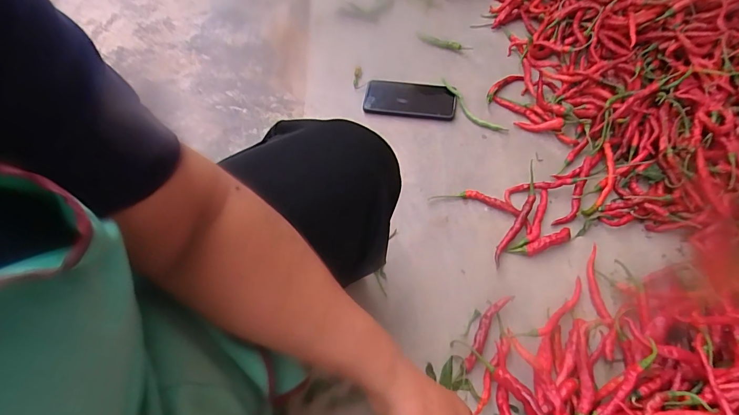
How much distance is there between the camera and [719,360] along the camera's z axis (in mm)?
460

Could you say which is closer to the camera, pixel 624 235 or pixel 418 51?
pixel 624 235

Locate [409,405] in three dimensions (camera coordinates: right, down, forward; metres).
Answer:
(0.031, 0.150, 0.309)

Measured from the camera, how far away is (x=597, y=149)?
0.64m

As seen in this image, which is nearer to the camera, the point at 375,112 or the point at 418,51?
the point at 375,112

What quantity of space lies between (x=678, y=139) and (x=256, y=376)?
64.7 cm

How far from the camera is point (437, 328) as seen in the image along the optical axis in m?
0.52

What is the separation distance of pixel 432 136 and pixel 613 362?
40.8 centimetres

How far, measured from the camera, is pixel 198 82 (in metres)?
1.20

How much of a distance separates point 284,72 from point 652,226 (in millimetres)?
1028

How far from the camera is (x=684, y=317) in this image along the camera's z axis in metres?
0.45

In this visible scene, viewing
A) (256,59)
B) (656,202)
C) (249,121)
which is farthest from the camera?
(256,59)

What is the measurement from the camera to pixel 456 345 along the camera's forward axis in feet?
1.63

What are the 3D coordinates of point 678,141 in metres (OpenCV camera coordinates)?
(0.445, -0.095, 0.586)

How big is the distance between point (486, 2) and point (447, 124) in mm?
353

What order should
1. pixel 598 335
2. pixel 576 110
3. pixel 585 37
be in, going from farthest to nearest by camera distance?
pixel 585 37
pixel 576 110
pixel 598 335

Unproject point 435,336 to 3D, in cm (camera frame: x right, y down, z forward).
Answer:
(8.4, 16.3, 51.1)

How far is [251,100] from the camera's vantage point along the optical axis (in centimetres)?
114.9

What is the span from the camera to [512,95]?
0.71 metres

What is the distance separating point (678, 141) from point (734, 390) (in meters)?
0.35

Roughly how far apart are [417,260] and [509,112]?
318 millimetres

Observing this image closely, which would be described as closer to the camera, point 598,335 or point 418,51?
point 598,335

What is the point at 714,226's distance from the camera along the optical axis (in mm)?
541
